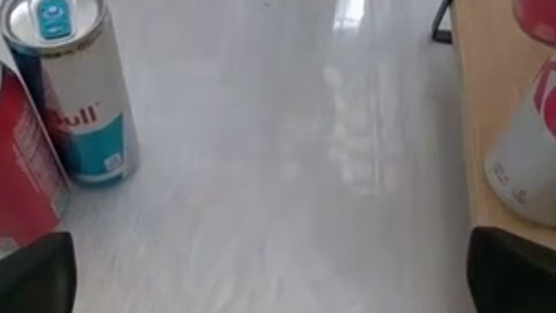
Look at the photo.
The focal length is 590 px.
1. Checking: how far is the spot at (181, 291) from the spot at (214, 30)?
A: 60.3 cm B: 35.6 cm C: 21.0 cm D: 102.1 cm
C
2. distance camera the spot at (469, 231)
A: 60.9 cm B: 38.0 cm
B
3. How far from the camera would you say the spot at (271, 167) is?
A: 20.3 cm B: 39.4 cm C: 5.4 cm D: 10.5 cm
B
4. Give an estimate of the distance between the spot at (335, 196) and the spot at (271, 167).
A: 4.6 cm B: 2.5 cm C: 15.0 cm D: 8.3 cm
A
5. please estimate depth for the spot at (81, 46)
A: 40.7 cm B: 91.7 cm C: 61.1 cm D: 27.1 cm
D
